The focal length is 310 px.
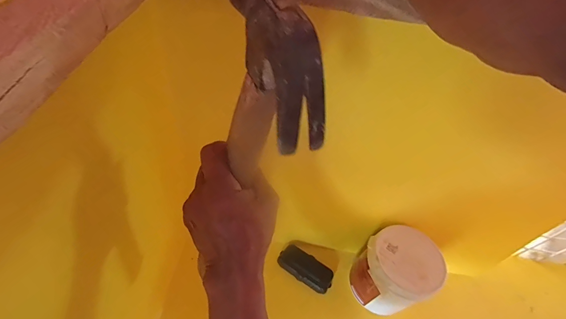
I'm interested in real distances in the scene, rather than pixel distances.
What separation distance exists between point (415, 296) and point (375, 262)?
0.230ft

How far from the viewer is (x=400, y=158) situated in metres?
0.465

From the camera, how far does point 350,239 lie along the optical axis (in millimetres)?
634

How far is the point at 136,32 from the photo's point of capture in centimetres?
32.3

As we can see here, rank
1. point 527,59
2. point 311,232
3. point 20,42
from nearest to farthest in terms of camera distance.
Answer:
1. point 20,42
2. point 527,59
3. point 311,232

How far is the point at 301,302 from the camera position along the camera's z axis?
0.585m

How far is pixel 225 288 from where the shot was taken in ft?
0.889

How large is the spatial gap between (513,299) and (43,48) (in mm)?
825

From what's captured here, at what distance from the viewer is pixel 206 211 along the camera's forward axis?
0.258m

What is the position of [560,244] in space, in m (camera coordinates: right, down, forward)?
(0.547, 0.169, 0.666)

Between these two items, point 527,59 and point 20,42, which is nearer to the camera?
point 20,42

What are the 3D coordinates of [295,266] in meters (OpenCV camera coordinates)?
(0.023, 0.208, 0.604)

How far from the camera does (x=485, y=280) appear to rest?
2.155 feet

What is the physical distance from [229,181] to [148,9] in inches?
8.48

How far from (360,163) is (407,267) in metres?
0.183

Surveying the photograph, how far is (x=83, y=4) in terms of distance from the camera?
173mm

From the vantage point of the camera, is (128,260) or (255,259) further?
(128,260)

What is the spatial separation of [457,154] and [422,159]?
0.140 feet

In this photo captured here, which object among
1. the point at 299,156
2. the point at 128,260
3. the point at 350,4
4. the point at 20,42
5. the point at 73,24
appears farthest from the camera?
the point at 299,156

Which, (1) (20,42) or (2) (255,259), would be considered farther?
(2) (255,259)

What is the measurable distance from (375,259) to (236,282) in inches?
12.15

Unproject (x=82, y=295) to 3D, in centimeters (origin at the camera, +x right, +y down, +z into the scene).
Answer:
(-19.6, 13.3, 28.4)

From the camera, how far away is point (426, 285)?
1.601ft
